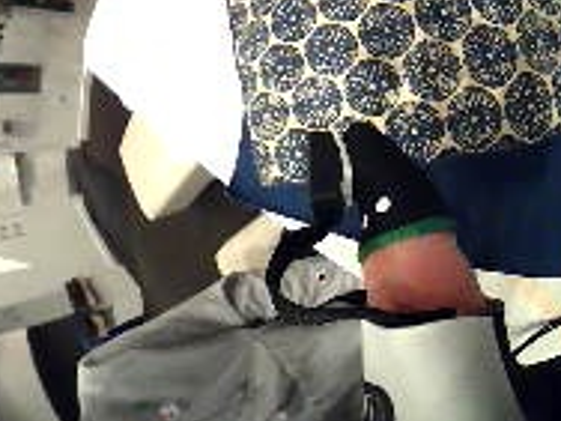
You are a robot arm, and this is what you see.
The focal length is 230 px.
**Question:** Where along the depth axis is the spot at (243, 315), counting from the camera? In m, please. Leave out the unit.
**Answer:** 0.399

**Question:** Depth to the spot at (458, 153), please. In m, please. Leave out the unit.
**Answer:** 0.123

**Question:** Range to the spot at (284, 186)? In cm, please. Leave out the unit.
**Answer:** 19.7

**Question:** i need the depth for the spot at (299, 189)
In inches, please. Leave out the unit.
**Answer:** 7.5

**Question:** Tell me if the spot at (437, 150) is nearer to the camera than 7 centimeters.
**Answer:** no

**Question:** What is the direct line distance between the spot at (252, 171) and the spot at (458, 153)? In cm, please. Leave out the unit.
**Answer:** 16.3

